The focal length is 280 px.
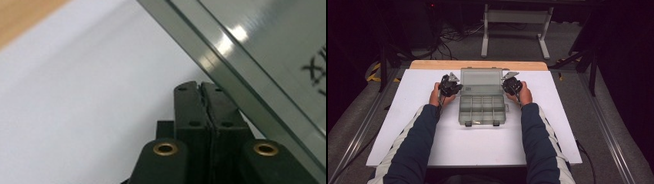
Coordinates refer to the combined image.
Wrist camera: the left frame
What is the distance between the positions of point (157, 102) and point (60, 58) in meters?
0.072

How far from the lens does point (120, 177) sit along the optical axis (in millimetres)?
120

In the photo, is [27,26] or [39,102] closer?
[39,102]

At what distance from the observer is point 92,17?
0.189 metres

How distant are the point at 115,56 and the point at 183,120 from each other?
88mm

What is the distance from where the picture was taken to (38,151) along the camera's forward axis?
0.459 ft

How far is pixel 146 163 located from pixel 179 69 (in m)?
0.087

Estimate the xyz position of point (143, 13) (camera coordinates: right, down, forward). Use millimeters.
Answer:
(-12, -49, 182)

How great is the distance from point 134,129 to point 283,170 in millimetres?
82

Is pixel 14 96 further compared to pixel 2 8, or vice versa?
pixel 2 8

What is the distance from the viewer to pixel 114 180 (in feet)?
0.391

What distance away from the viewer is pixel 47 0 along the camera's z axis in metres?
0.245

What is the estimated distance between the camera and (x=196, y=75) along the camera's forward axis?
0.143 m

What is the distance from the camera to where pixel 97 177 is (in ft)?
0.412

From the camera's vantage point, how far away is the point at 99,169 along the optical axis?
0.128 m

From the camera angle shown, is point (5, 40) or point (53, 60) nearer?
point (53, 60)

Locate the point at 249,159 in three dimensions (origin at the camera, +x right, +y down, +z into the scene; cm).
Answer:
(2.3, 1.8, 7.2)
